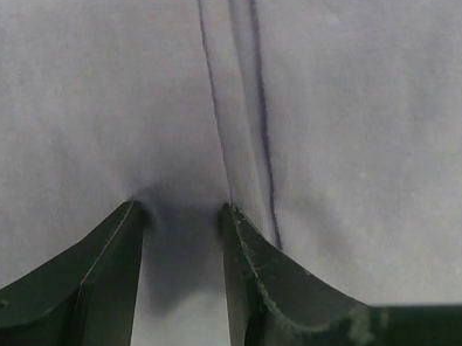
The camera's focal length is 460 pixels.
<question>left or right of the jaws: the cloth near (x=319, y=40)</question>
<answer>right</answer>
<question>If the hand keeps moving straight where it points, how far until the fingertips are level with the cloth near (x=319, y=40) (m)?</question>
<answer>about 0.026 m</answer>
